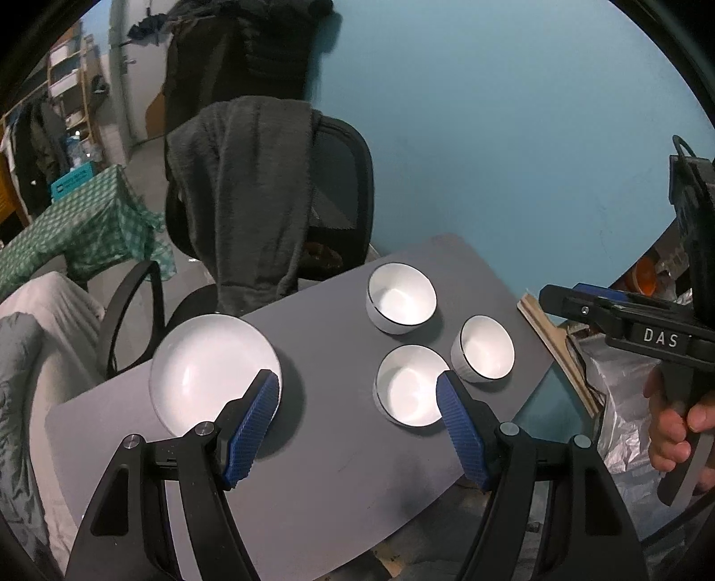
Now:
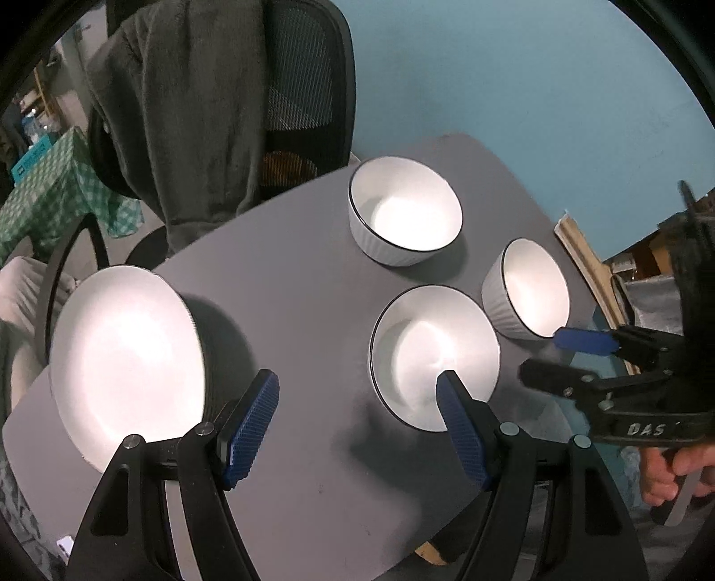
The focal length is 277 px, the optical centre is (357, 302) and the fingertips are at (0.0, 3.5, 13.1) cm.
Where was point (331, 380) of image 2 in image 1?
[351, 400]
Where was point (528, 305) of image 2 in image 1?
[485, 360]
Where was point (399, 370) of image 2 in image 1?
[394, 397]
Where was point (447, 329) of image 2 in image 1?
[424, 374]
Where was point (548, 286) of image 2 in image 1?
[500, 347]
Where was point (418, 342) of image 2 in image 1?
[406, 381]
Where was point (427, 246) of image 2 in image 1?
[412, 322]
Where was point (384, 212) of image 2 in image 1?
[387, 298]
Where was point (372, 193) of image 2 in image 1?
[381, 285]
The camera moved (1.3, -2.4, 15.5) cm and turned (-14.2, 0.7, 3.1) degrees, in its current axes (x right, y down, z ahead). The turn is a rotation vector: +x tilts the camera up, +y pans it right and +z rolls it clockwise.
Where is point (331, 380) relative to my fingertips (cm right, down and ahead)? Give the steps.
Same point in image 1: (351, 400)
Lens distortion: too large to triangulate
Depth by eye ≈ 22.5 cm
Right of the camera ≈ -2.2 cm
Down from the camera ≈ 6.5 cm
From the fingertips = (right, down, depth) - fingertips = (-2.2, 6.5, 22.5) - (0.0, 3.5, 13.1) = (-2.2, 3.0, 9.4) cm
Would the fingertips close on that exact spot? no
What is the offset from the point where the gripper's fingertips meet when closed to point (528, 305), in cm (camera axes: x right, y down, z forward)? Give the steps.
Same point in image 1: (485, 360)
Lens distortion: too large to triangulate
Depth by eye ≈ 28.2 cm
Right of the camera ≈ 20.1 cm
Down from the camera ≈ 0.4 cm
From the fingertips = (right, down, depth) - fingertips = (20.1, 0.4, 28.2) - (0.0, 3.5, 13.1) = (20.1, -3.1, 15.1) cm
Would the fingertips close on that exact spot? no
